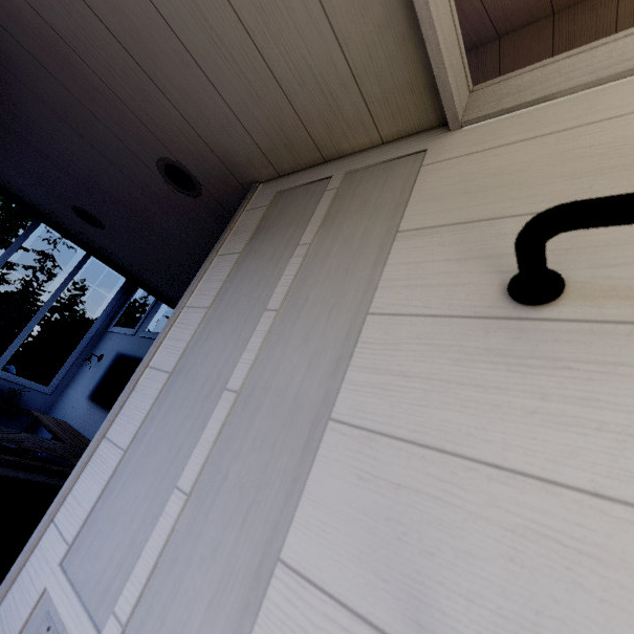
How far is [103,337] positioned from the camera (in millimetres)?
6295

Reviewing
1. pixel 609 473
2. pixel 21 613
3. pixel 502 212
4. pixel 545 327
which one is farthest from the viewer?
pixel 21 613

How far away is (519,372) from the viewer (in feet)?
1.52

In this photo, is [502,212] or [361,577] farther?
[502,212]

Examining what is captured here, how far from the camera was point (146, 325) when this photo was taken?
5.53 meters

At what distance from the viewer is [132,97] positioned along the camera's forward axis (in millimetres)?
1228

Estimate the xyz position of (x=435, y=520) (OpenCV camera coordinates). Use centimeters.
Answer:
(15, 26, 42)

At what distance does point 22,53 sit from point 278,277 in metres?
1.31

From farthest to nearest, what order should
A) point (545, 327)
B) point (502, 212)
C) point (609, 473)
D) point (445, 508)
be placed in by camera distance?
point (502, 212) > point (545, 327) > point (445, 508) > point (609, 473)

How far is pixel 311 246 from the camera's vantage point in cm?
93

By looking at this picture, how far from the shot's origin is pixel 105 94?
1266 mm

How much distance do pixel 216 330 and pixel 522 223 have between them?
77 centimetres

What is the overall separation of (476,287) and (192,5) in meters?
1.00

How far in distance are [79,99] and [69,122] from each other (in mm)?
207

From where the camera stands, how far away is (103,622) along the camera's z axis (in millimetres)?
624

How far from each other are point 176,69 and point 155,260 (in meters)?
1.70

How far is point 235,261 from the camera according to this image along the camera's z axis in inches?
43.8

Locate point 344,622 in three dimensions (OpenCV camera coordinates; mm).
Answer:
(34, 385, 417)

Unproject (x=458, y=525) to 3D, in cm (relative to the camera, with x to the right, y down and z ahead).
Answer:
(17, 26, 41)

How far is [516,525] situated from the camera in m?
0.38

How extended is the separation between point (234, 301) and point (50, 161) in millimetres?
1667

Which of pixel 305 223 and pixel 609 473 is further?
pixel 305 223
